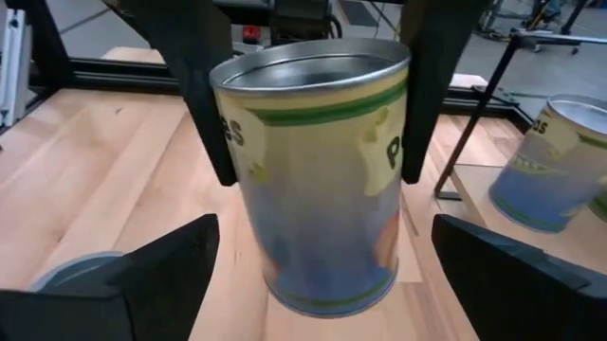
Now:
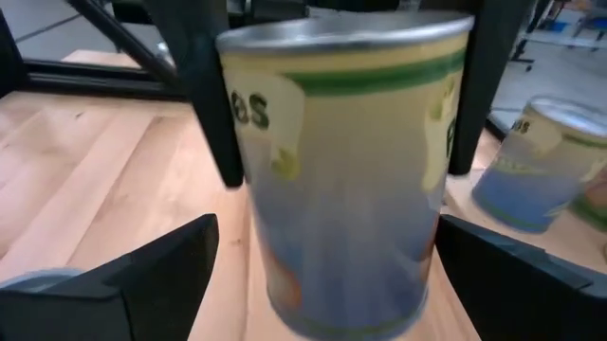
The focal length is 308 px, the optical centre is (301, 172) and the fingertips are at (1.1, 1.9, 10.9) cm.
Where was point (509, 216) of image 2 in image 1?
[525, 215]
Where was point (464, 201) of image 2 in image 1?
[480, 198]
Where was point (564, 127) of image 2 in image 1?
[583, 129]
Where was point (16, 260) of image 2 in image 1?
[71, 245]
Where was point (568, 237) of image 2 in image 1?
[587, 236]
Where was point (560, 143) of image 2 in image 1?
[577, 145]
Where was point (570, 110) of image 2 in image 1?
[595, 109]
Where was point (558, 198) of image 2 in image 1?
[575, 198]
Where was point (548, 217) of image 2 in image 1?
[565, 217]
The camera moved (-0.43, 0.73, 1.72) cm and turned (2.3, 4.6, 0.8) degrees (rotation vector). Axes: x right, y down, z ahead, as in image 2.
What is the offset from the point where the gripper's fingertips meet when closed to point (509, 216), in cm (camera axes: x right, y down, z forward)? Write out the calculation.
In image 1: (525, 215)
Lens distortion: small
Corrected for the turn = (525, 215) rotated by (-2.3, -4.6, -0.8) degrees = (491, 222)
Shift in x = 491 - 509 = -18 px
Pixels from centre = 491 - 301 = 190 px
Depth = (focal length * move right - pixels from centre * move ahead) / shift = (308 * (-0.43) - 190 * 1.72) / (-18) = (-132.44 - 326.8) / (-18) = -459.24 / (-18) = 25.5 cm
Right of the camera ~ 17.5 cm
Down from the camera ~ 3.7 cm
From the fingertips = (right, down, depth) - fingertips = (17.5, 3.7, 25.5) - (1.1, 1.9, 10.9) = (16.4, 1.8, 14.6) cm
Between the fingers? no
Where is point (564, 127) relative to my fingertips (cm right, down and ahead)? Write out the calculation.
In image 1: (583, 129)
Lens distortion: small
Corrected for the turn = (583, 129) rotated by (-2.3, -4.6, -0.8) degrees = (539, 140)
Shift in x = 539 - 564 = -25 px
Pixels from centre = 539 - 301 = 238 px
Depth = (focal length * move right - pixels from centre * move ahead) / shift = (308 * (-0.43) - 238 * 1.72) / (-25) = (-132.44 - 409.36) / (-25) = -541.8 / (-25) = 21.7 cm
Right of the camera ~ 18.9 cm
Down from the camera ~ -3.2 cm
From the fingertips = (right, down, depth) - fingertips = (18.9, -3.2, 21.7) - (1.1, 1.9, 10.9) = (17.8, -5.1, 10.8) cm
Between the fingers? no
